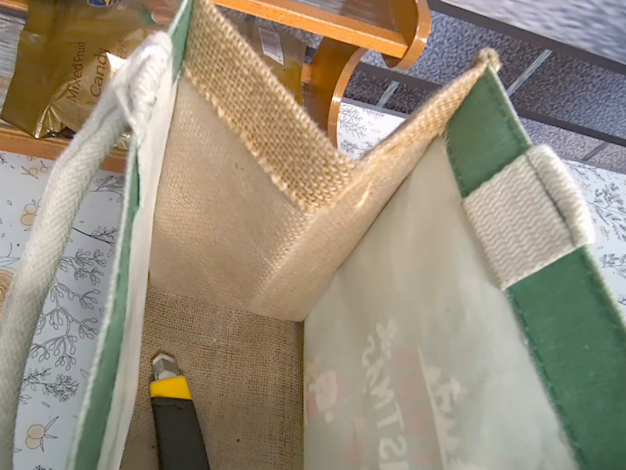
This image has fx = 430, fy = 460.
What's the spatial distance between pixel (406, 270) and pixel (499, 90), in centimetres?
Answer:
About 8.0 centimetres
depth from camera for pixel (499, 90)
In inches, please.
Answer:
About 7.0 inches
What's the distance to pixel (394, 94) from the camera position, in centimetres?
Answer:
About 62.3 centimetres
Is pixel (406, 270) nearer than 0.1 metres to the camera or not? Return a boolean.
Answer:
False
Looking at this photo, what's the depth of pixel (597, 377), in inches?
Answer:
About 5.7 inches
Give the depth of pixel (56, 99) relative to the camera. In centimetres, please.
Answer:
About 32.0 centimetres
